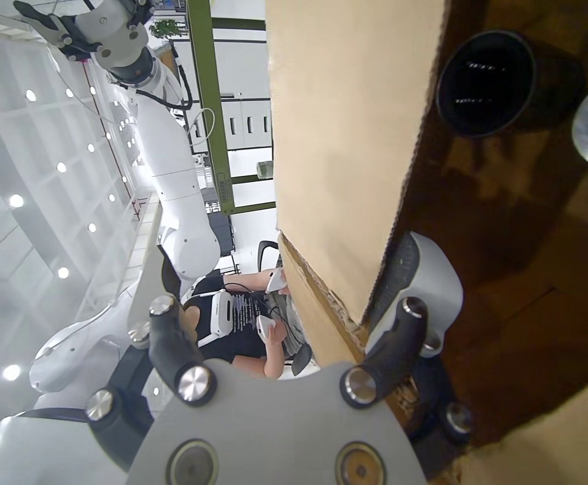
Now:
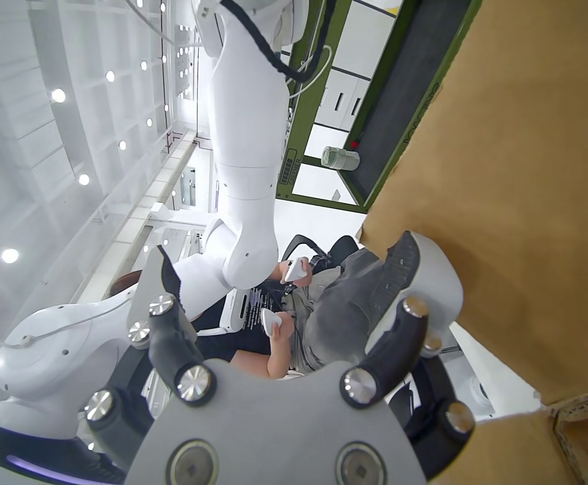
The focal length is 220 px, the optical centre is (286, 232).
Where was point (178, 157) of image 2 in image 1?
[150, 221]
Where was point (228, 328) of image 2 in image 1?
[218, 332]
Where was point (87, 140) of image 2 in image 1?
[56, 234]
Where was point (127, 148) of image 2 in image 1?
[97, 229]
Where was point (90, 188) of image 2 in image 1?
[72, 279]
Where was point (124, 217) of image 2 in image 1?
[113, 295]
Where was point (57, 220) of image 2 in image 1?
[48, 319]
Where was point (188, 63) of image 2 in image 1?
[132, 132]
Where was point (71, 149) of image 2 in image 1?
[42, 248]
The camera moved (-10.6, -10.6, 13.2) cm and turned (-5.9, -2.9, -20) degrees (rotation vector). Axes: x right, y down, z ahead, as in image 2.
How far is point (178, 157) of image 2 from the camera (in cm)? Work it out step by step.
Same point in image 1: (150, 221)
Lens distortion: small
Without the rotation = (150, 221) rotated by (5.9, 2.9, 20) degrees = (178, 155)
Parallax in y = 155 - 157 = -2 px, too small to triangulate
Estimated depth: about 629.7 cm
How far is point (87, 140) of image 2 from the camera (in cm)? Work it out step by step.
Same point in image 1: (56, 234)
Lens distortion: too large to triangulate
Estimated depth: about 423.8 cm
